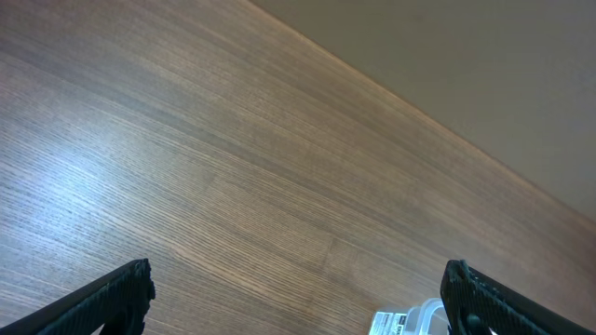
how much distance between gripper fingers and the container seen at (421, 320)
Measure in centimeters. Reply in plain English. The gap between the jaw tips and the container seen at (421, 320) is about 24.1 centimeters.
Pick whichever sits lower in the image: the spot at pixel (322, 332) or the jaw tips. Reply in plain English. The spot at pixel (322, 332) is lower in the image.
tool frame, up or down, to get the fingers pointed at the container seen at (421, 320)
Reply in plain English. In the tool frame, the vertical direction toward the container seen at (421, 320) is down.
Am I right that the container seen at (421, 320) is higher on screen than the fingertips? No.
